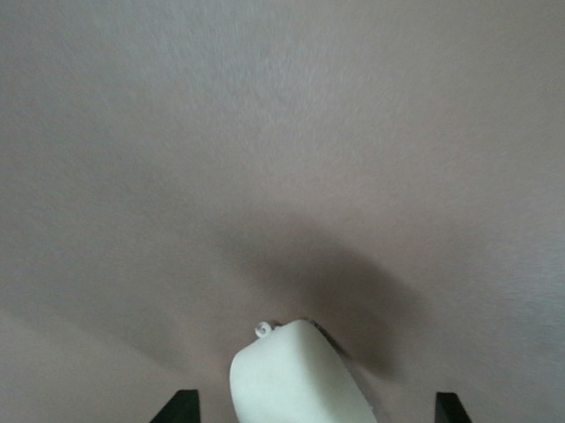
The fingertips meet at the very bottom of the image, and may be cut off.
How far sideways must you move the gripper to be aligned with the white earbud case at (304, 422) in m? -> left: 0.003
